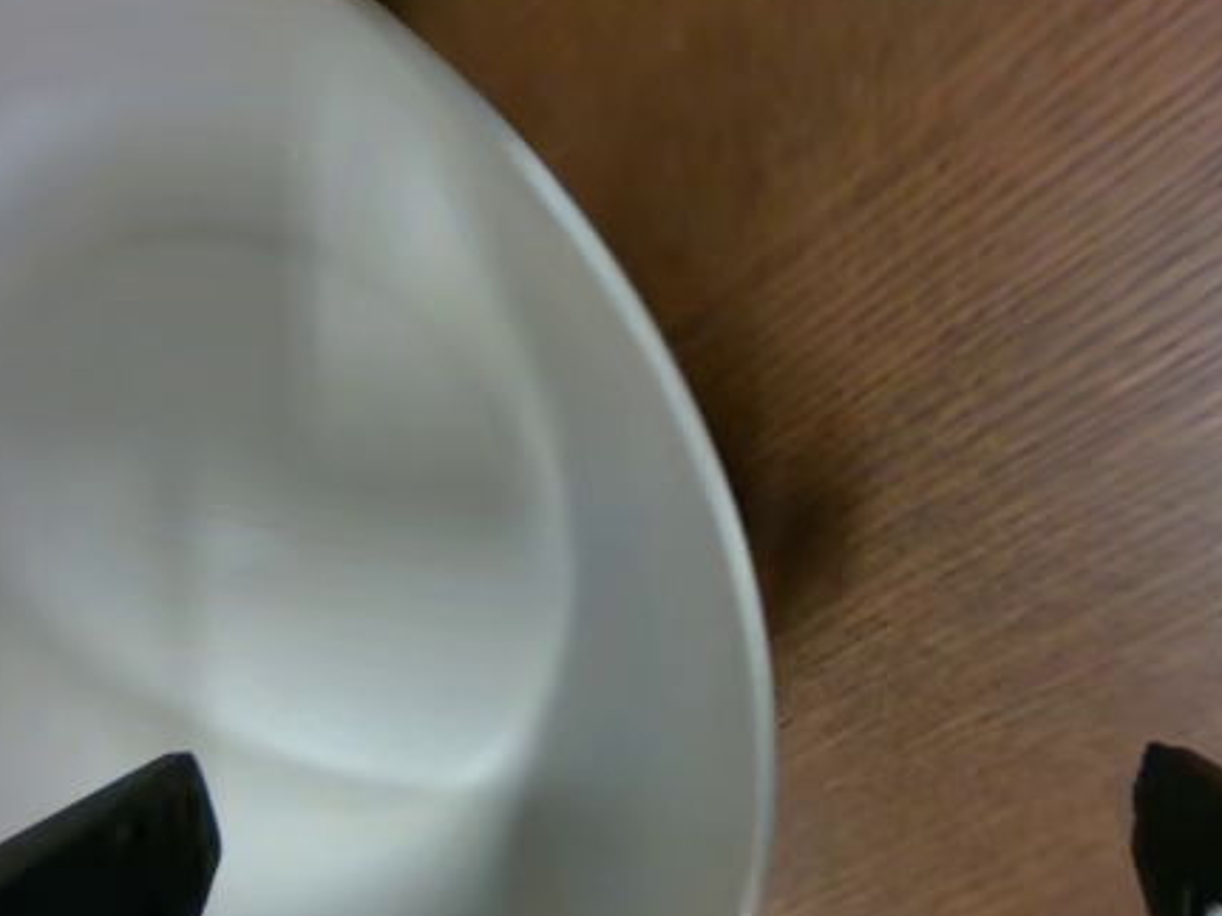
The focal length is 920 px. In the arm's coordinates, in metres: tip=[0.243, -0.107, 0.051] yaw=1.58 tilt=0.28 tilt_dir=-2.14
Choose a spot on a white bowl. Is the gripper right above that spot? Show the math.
White bowl: pixel (242, 483)
Going straight down, the gripper lands at: (738, 586)
Offset right in the picture ≈ -0.093 m
Offset up in the picture ≈ 0.010 m
Picture right, in the arm's axes = (cos(yaw), sin(yaw)) = (cos(1.58), sin(1.58)) = (-0.009, 1.000)
Picture up, in the arm's axes = (-sin(yaw), cos(yaw)) = (-1.000, -0.009)
Move = offset right · picture right + offset up · picture up = -0.093 · (-0.009, 1.000) + 0.010 · (-1.000, -0.009) = (-0.009, -0.093) m
Goal = tip + move = (0.243, -0.107) + (-0.009, -0.093) = (0.234, -0.200) m
Length of the move = √((-0.009)² + (-0.093)²) = 0.093 m
Lined up (within 0.02 m)? 0.093 ≥ 0.02, so no
